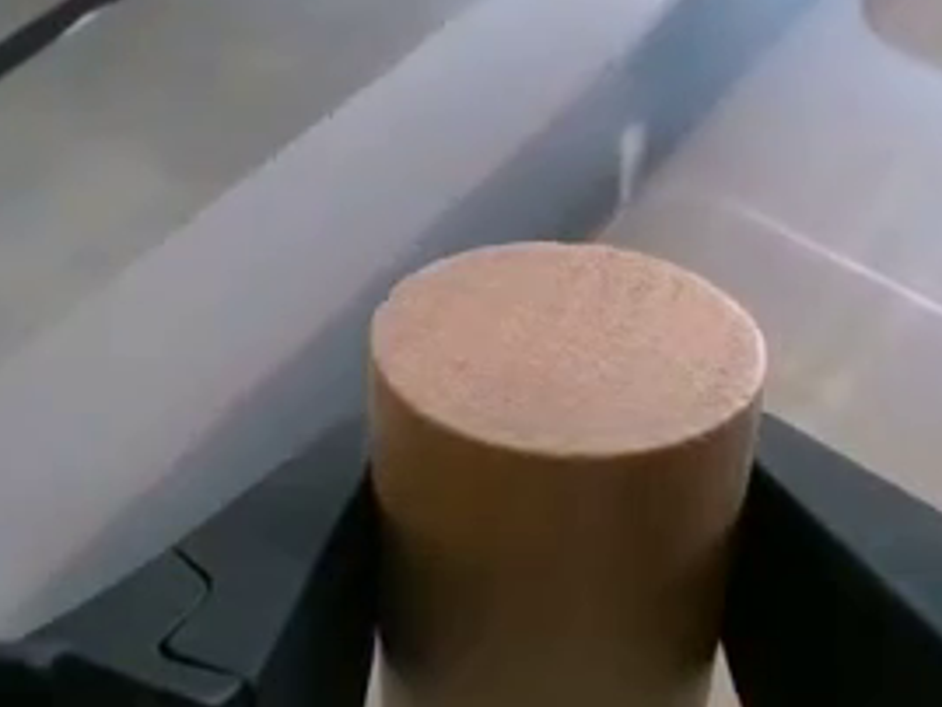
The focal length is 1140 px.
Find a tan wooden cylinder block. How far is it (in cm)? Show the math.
Pixel: (565, 400)
Opposite edges: (386, 567), (723, 567)
Apparent span = 723 − 386 = 337 px
True span ≈ 2.6 cm
Depth = focal length × true span / apparent span = 1140 × 2.6 / 337 = 8.8 cm
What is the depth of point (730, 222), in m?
0.257
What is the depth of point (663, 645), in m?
0.088
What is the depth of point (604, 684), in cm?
8.7
